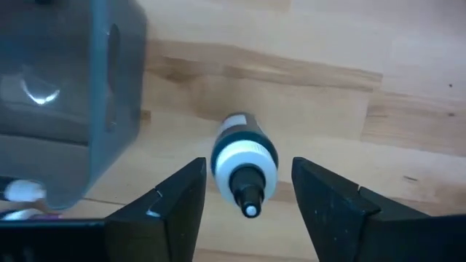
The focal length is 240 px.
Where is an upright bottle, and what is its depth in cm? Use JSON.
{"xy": [244, 161], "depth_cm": 9.9}
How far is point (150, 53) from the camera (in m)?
0.183
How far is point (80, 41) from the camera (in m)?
0.182
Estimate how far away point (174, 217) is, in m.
0.064
